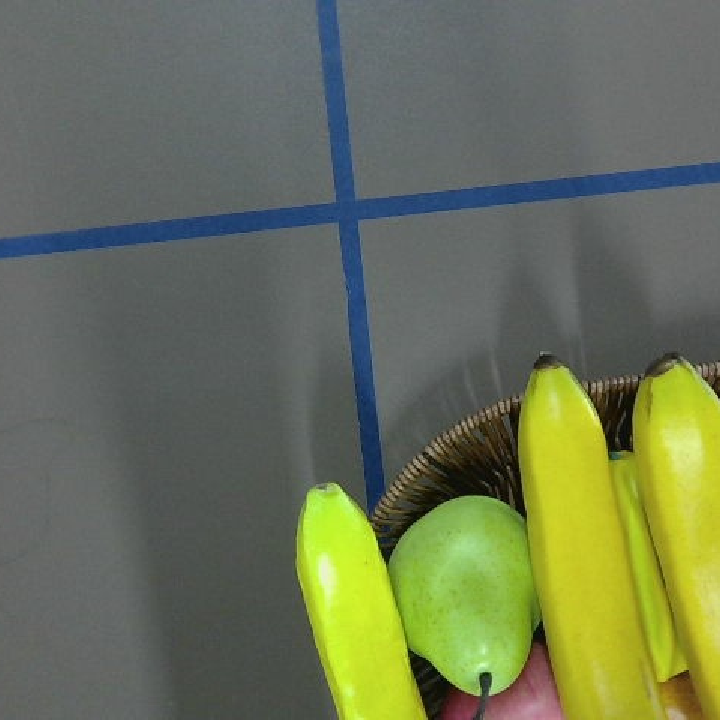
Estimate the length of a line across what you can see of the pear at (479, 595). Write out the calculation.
Real size ~ 5.8 cm
Edge pixels: (397, 609), (533, 587)
Size in pixels = sqrt((533 - 397)**2 + (609 - 587)**2) = 138 px
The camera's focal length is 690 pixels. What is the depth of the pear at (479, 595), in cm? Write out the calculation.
Distance from the camera = focal length * real size / size in pixels = 690 * 5.8 / 138 = 29.0 cm
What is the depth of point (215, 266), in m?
0.353
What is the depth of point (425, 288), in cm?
35.3
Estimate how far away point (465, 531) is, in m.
0.296
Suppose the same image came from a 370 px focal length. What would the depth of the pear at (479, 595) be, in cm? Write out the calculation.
Distance from the camera = focal length * real size / size in pixels = 370 * 5.8 / 138 = 15.6 cm
